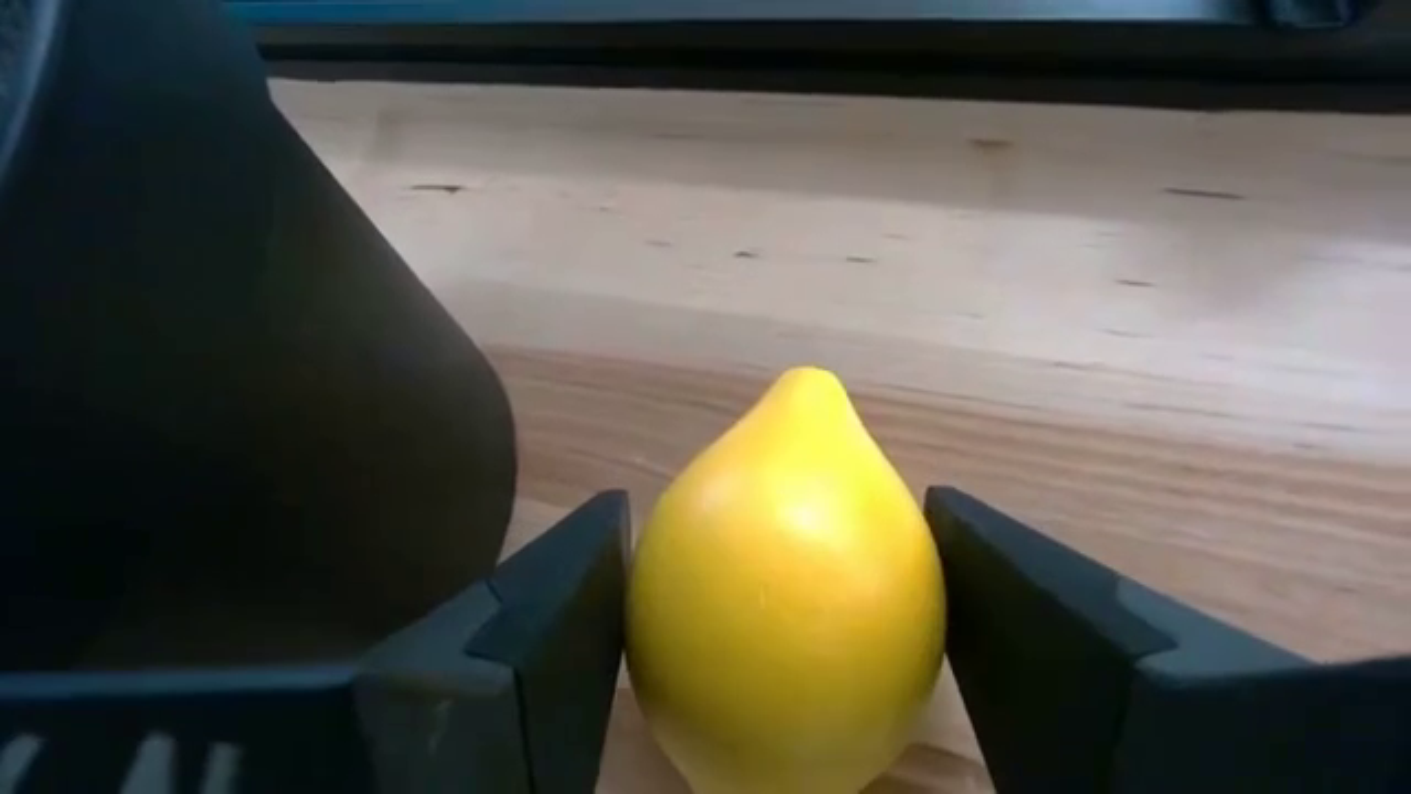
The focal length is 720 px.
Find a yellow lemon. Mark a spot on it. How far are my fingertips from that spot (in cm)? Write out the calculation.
Where the fingertips would meet: pixel (790, 520), depth ≈ 10.9 cm
Yellow lemon: pixel (785, 598), depth ≈ 7.9 cm
Forward = object depth - fingertip depth = 7.9 - 10.9 = -3.0 cm
Right of the fingertips ≈ -0.3 cm
Down from the fingertips ≈ 0.4 cm
Straight-line distance = √(forward² + right² + down²) = √((-3.0)² + (-0.3)² + 0.4²) = 3.0 cm
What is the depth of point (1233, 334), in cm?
11.3
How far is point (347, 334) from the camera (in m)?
0.09
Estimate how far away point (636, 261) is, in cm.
14.3
